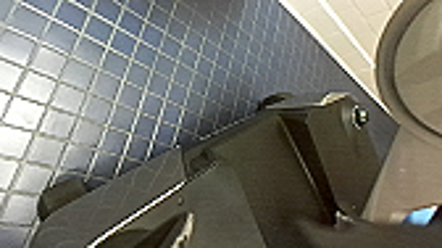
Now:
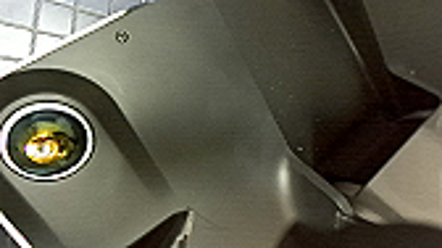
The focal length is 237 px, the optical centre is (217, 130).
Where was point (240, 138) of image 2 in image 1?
out of view
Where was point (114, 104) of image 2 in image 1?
out of view
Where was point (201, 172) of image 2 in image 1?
out of view
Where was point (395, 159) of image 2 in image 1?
out of view
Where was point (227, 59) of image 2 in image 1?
[241, 210]
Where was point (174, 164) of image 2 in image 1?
out of view
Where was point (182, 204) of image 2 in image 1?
out of view
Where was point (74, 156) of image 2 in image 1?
out of view
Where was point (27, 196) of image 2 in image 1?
out of view
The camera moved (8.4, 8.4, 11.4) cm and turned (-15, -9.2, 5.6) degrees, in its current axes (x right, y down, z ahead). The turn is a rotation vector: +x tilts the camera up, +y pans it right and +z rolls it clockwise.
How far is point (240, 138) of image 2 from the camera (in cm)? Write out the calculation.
In image 1: out of view, so can't triangulate
Depth ≈ 22.6 cm
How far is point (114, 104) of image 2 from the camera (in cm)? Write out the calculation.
In image 1: out of view, so can't triangulate
Depth ≈ 18.2 cm
